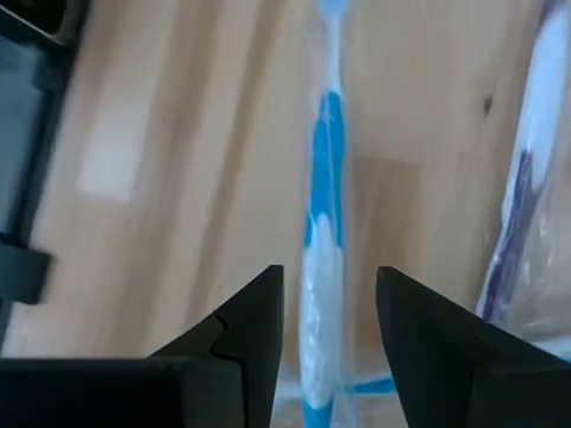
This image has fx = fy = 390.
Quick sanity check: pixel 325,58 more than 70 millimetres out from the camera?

Yes

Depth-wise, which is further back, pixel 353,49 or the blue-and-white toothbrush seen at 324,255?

Pixel 353,49

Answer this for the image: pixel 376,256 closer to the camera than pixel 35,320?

Yes

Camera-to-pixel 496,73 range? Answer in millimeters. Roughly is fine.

Approximately 138 millimetres

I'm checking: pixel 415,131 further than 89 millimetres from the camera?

Yes

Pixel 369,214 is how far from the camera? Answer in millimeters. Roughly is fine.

Approximately 147 millimetres

